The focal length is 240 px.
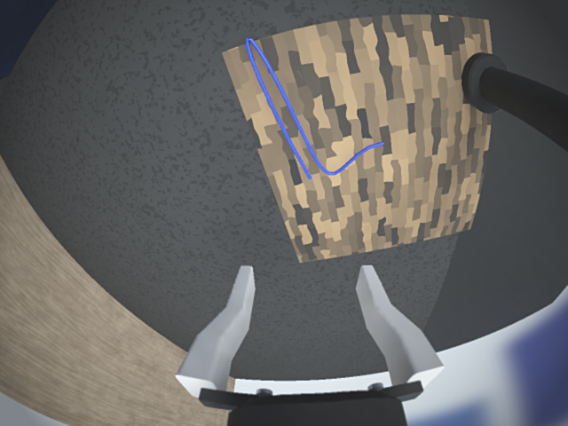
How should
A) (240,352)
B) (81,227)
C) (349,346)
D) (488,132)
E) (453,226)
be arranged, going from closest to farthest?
(488,132) < (453,226) < (81,227) < (349,346) < (240,352)

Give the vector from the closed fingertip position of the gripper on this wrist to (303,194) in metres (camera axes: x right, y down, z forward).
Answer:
(0.017, -0.066, 0.238)

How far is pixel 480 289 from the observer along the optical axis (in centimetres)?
185.5

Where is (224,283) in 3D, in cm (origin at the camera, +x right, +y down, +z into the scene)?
(-14.1, 16.9, 54.4)

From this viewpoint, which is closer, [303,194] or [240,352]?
[303,194]

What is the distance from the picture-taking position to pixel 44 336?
385 millimetres

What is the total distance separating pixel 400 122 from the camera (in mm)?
284

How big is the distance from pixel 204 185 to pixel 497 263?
2510mm

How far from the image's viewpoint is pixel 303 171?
344mm

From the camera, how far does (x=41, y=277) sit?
0.439m

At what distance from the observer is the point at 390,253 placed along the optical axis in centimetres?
44.5

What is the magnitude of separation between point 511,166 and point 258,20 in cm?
167.4

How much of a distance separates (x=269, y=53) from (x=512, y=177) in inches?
68.08

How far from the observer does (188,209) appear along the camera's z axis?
0.404 metres

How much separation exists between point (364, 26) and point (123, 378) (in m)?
1.175

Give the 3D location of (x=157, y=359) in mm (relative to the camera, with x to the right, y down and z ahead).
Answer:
(-558, 648, 813)

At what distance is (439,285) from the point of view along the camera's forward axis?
51.7 cm

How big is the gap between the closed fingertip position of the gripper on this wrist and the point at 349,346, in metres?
0.835

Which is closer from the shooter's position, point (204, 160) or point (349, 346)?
point (204, 160)

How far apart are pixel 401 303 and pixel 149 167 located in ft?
2.222

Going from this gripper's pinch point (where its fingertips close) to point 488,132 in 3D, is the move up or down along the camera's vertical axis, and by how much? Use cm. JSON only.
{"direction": "up", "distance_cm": 16.5}

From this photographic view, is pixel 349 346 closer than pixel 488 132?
No

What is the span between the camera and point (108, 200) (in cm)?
40.4

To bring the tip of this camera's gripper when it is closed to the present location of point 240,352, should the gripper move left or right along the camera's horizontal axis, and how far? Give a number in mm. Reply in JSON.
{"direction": "left", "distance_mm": 198}

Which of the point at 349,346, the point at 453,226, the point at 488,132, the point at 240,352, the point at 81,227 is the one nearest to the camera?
the point at 488,132

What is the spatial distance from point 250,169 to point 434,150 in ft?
0.920

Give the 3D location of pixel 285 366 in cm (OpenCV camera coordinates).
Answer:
(0.7, 75.4, 100.4)
